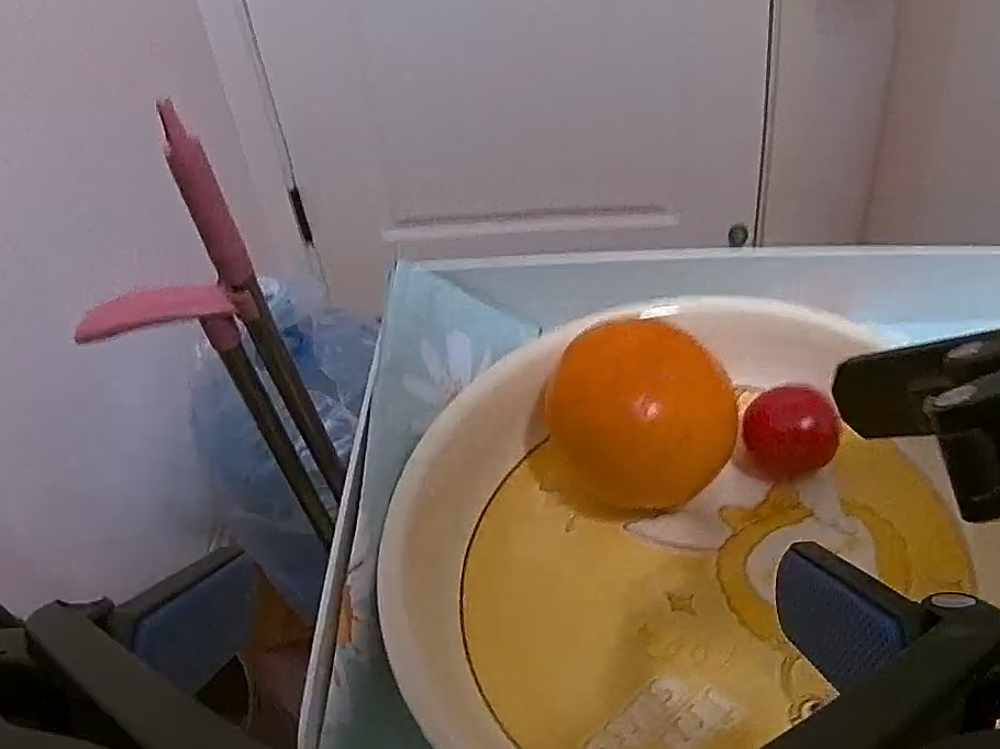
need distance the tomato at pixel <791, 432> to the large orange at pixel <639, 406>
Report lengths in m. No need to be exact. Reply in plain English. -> Straight-line distance, the tomato at pixel <791, 432> to the large orange at pixel <639, 406>: 0.05 m.
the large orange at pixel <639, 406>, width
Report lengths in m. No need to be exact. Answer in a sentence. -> Width-wise, the large orange at pixel <639, 406> comes in at 0.06 m.
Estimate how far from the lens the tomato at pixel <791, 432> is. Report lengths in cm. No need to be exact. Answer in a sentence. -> In this image, the depth of the tomato at pixel <791, 432> is roughly 25 cm.
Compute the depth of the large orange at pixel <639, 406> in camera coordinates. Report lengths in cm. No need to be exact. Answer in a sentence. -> From the lens, the large orange at pixel <639, 406> is about 24 cm away.
